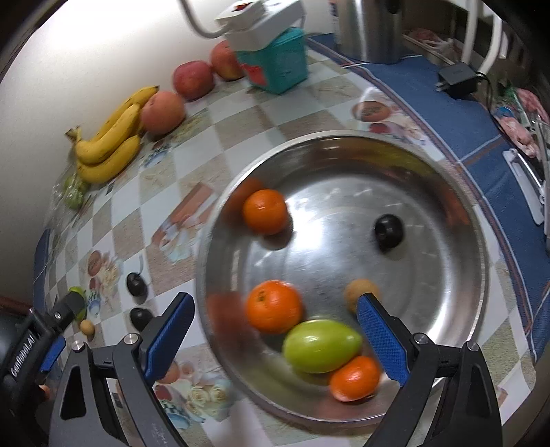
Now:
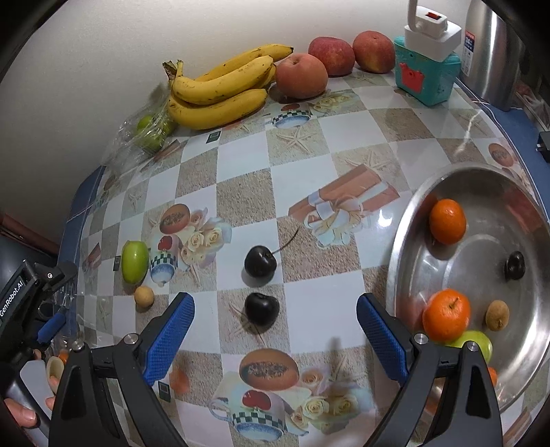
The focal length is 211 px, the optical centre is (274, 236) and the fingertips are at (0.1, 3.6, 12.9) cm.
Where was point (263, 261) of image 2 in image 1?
[134, 284]
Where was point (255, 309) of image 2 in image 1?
[137, 321]
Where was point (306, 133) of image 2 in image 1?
[163, 168]
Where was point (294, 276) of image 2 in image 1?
[159, 291]
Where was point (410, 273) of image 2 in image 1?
[230, 272]
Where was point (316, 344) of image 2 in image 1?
[183, 342]
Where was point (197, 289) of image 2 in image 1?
[113, 313]
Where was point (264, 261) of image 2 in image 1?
[134, 284]
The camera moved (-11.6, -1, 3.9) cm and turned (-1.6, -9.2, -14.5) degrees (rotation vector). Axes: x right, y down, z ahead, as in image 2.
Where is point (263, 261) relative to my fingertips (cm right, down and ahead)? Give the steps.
Match in image 1: (134, 284)
Lens distortion: too large to triangulate
Depth by eye ~ 16.6 cm
Right of the camera = (x - centre x) * depth / focal length = (263 - 274) * 16.6 / 211 = -0.9 cm
Down from the camera = (y - centre y) * depth / focal length = (261 - 236) * 16.6 / 211 = 2.0 cm
Offset = (right, down, depth) - fingertips = (-0.9, 2.0, 16.6) - (0.1, 3.6, 12.9) = (-1.0, -1.6, 3.7) cm
Between the fingers? no
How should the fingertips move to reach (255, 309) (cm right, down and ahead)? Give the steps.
Match in image 1: (137, 321)
Lens distortion: too large to triangulate
Depth by eye ~ 15.4 cm
Right of the camera ~ -1.4 cm
Down from the camera ~ 5.6 cm
Offset = (right, down, depth) - fingertips = (-1.4, 5.6, 15.4) - (0.1, 3.6, 12.9) = (-1.5, 2.0, 2.5) cm
Between the fingers? no
